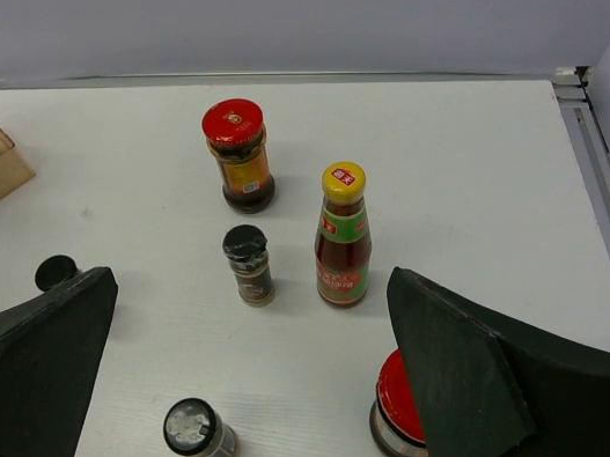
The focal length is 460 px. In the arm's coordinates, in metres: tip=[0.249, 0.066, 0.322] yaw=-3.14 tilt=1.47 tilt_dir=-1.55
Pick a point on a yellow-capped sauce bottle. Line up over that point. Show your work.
Yellow-capped sauce bottle: pixel (343, 236)
Spot straight below the gripper: (305, 441)
Gap right in the image: about 0.046 m
Gap up in the image: about 0.134 m
Image right, in the arm's axes = (cos(yaw), sin(yaw)) = (cos(-3.14), sin(-3.14)) = (-1.000, -0.002)
Image up, in the arm's axes = (-sin(yaw), cos(yaw)) = (0.002, -1.000)
Move = gap right * image right + gap up * image up = 0.046 * (-1.000, -0.002) + 0.134 * (0.002, -1.000) = (-0.046, -0.134) m
Target = tip + move = (0.249, 0.066) + (-0.046, -0.134) = (0.203, -0.068) m
Length of the move = sqrt((-0.046)^2 + (-0.134)^2) = 0.142 m
Lined up already (within 0.02 m)? 0.142 >= 0.02, so no
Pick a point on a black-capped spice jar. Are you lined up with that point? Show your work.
Black-capped spice jar: pixel (243, 245)
Spot straight below the gripper: (305, 441)
Gap right in the image: about -0.042 m
Gap up in the image: about 0.149 m
Image right, in the arm's axes = (cos(yaw), sin(yaw)) = (cos(-3.14), sin(-3.14)) = (-1.000, -0.002)
Image up, in the arm's axes = (-sin(yaw), cos(yaw)) = (0.002, -1.000)
Move = gap right * image right + gap up * image up = -0.042 * (-1.000, -0.002) + 0.149 * (0.002, -1.000) = (0.042, -0.149) m
Target = tip + move = (0.249, 0.066) + (0.042, -0.149) = (0.291, -0.083) m
Length of the move = sqrt(0.042^2 + (-0.149)^2) = 0.155 m
Lined up (within 0.02 m)? 0.155 >= 0.02, so no
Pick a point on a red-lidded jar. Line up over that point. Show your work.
Red-lidded jar: pixel (233, 124)
Spot straight below the gripper: (305, 441)
Gap right in the image: about -0.050 m
Gap up in the image: about 0.278 m
Image right, in the arm's axes = (cos(yaw), sin(yaw)) = (cos(-3.14), sin(-3.14)) = (-1.000, -0.002)
Image up, in the arm's axes = (-sin(yaw), cos(yaw)) = (0.002, -1.000)
Move = gap right * image right + gap up * image up = -0.050 * (-1.000, -0.002) + 0.278 * (0.002, -1.000) = (0.051, -0.278) m
Target = tip + move = (0.249, 0.066) + (0.051, -0.278) = (0.300, -0.212) m
Length of the move = sqrt(0.051^2 + (-0.278)^2) = 0.283 m
Lined up already (within 0.02 m)? 0.283 >= 0.02, so no
